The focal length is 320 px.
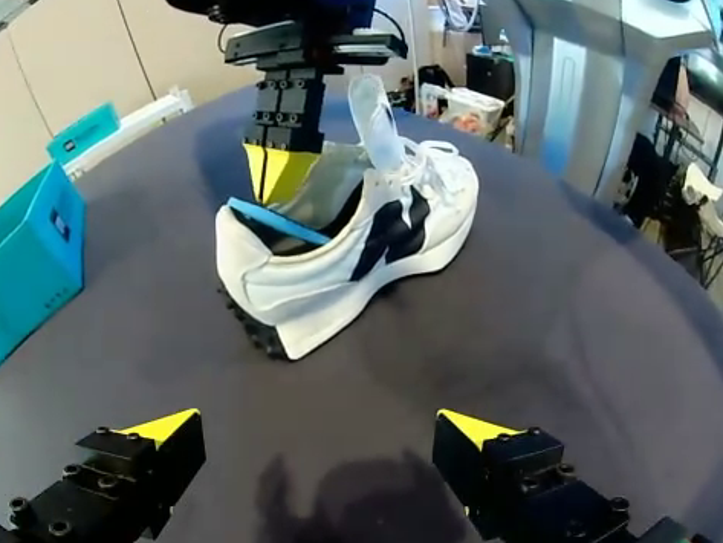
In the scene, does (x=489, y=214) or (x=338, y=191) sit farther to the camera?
(x=489, y=214)

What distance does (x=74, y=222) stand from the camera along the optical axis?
15.77 inches

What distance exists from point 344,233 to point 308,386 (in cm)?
11.9

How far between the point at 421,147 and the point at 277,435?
25.9 centimetres

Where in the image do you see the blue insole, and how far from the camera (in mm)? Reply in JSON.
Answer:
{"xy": [278, 221], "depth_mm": 193}

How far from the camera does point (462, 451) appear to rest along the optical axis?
85mm

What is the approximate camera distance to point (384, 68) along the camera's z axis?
245.8cm

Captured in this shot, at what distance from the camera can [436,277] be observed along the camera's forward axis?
0.981 ft

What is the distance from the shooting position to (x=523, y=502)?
5.5 centimetres

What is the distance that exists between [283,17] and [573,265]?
341 mm

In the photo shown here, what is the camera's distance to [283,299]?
214 mm

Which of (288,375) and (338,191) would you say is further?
(338,191)

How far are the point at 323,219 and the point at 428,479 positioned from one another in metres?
0.22

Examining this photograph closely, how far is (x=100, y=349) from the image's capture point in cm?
26.3

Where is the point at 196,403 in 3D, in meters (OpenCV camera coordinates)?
(-0.134, 0.108, 0.226)

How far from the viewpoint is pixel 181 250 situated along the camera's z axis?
1.184 ft

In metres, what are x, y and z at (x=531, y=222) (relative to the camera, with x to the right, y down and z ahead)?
(0.203, -0.060, 0.344)

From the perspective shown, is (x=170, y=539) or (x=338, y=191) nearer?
(x=170, y=539)
